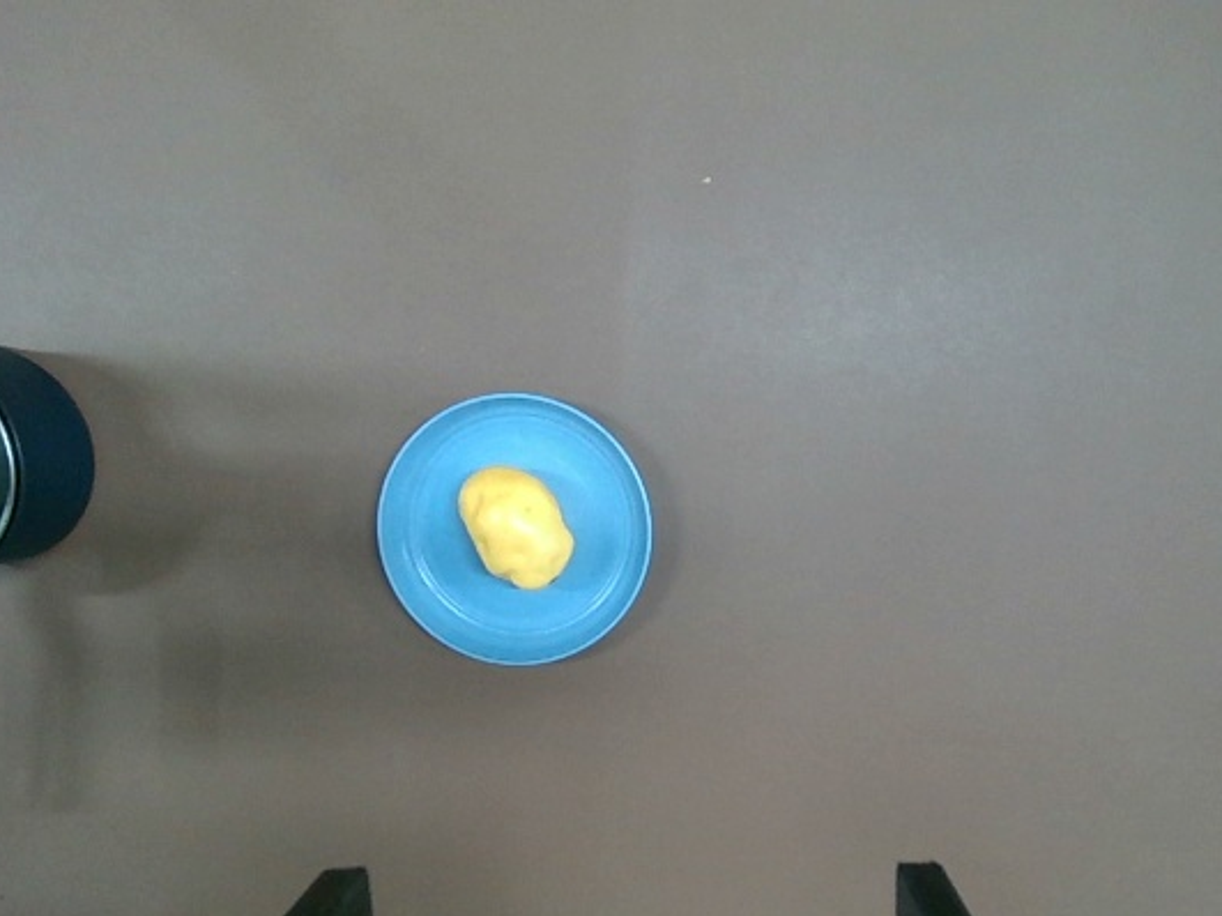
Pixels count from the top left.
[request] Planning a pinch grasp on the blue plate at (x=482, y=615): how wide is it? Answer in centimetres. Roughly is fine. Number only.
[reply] 20
